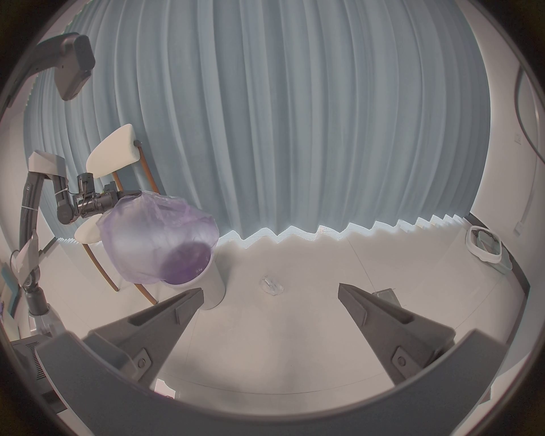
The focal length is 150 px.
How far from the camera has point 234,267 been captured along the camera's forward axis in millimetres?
767

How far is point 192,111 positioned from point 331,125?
2.088ft

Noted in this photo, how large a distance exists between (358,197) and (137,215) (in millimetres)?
999

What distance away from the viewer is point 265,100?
1.692 ft

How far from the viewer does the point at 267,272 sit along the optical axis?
0.725 metres

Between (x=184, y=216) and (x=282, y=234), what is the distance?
65.0 centimetres

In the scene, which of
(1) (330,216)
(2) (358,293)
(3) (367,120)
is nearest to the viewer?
(2) (358,293)

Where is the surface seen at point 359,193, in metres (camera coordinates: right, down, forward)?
(0.501, -0.148, 0.775)

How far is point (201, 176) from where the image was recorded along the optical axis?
702 millimetres

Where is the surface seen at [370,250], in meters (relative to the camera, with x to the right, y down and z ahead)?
(0.570, 0.183, 0.764)

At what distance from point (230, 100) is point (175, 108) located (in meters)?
0.256

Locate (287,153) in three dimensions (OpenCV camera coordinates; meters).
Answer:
(0.074, -0.322, 0.689)

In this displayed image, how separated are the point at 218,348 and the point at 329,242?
2.569ft

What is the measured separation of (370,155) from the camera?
650mm

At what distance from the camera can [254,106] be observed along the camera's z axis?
0.551m

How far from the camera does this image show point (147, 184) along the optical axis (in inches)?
27.10

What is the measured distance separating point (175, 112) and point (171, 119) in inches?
2.02

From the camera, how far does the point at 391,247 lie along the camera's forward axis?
75.3 cm

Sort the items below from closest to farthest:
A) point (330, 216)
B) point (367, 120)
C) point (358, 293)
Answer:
point (358, 293)
point (367, 120)
point (330, 216)

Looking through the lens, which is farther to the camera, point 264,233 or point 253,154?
point 264,233

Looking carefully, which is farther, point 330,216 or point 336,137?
point 330,216

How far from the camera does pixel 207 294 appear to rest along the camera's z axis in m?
0.502

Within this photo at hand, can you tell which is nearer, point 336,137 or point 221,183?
point 336,137
